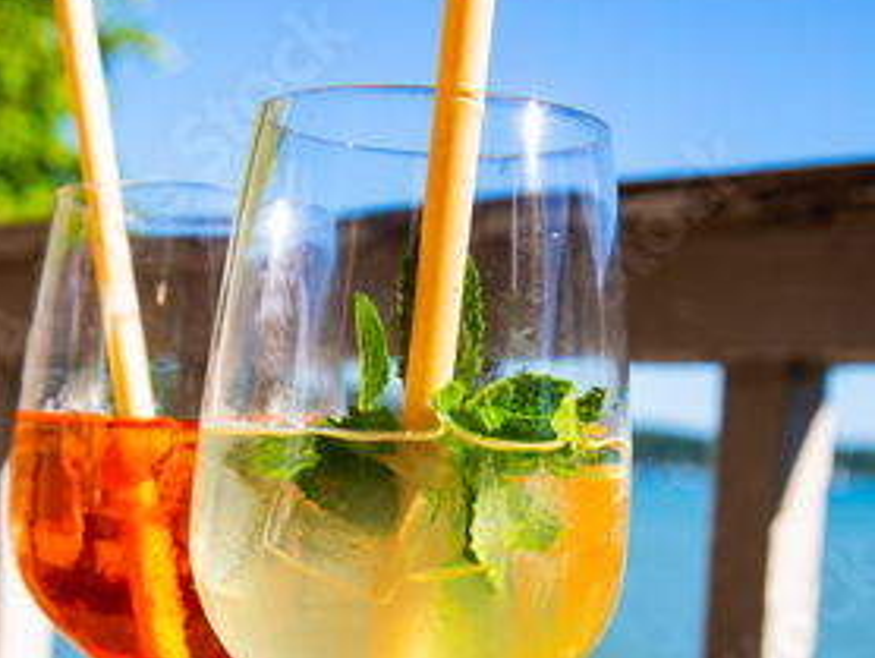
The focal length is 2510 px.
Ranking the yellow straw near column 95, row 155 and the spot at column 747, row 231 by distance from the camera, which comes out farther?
The spot at column 747, row 231 is the farther one.
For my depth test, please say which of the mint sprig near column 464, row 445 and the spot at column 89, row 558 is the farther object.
The spot at column 89, row 558 is the farther one.
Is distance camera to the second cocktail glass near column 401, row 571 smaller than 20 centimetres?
No.
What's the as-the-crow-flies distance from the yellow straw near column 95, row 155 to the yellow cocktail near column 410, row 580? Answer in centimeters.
17.7 centimetres or so.
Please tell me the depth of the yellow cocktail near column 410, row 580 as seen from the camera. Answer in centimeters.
Somewhere near 45.8 centimetres.
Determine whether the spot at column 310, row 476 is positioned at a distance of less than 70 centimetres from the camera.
Yes.
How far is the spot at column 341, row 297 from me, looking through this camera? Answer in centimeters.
47.1 centimetres or so.
